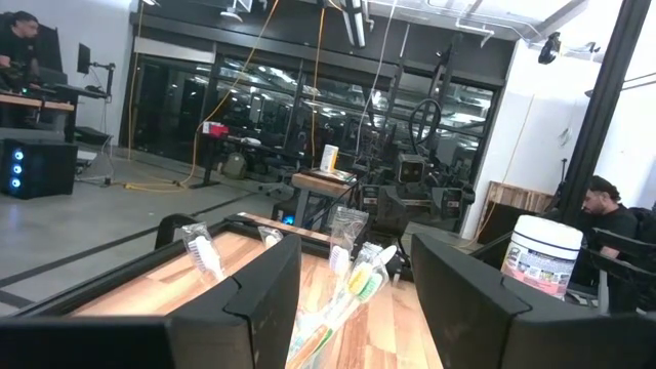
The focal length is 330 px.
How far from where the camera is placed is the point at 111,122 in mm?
4790

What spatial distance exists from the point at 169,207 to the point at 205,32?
2811 mm

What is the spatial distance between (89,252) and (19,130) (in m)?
1.65

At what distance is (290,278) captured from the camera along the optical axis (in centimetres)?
8.5

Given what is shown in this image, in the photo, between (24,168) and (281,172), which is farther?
(281,172)

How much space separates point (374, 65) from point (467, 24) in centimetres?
126.8

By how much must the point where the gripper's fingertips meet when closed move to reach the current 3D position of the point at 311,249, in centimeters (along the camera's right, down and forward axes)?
(-5.5, 12.6, 67.3)

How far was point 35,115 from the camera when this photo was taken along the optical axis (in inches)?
118.78

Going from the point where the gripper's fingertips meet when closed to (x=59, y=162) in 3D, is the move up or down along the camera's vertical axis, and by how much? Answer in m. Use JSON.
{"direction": "up", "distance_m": 0.253}

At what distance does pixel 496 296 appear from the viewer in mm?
65

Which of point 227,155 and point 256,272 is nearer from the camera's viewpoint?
point 256,272

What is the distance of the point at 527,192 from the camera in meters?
4.08

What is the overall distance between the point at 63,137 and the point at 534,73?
210.43 inches

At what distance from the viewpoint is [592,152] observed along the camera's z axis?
0.64 meters

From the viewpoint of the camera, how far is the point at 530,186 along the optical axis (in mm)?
4226

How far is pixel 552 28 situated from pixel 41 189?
18.208 ft

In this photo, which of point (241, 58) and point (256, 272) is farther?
point (241, 58)

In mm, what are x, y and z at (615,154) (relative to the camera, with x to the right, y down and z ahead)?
(3129, -370, 3601)

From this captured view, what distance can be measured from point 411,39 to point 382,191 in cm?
459.4

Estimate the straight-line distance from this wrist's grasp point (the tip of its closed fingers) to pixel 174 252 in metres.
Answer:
0.58

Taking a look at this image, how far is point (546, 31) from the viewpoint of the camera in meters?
3.89

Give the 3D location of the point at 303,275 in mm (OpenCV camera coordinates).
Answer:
(-52, 172, 655)

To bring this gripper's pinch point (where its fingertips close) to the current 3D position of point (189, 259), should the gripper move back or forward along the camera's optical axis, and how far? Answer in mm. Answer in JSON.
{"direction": "forward", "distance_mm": 497}

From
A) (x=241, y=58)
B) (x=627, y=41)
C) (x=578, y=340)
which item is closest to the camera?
(x=578, y=340)

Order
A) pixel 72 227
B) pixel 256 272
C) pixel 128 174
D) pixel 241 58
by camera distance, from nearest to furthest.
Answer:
pixel 256 272, pixel 72 227, pixel 128 174, pixel 241 58

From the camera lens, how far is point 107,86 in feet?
14.50

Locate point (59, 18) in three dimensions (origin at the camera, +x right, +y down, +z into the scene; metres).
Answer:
(-3.348, -2.095, 4.073)
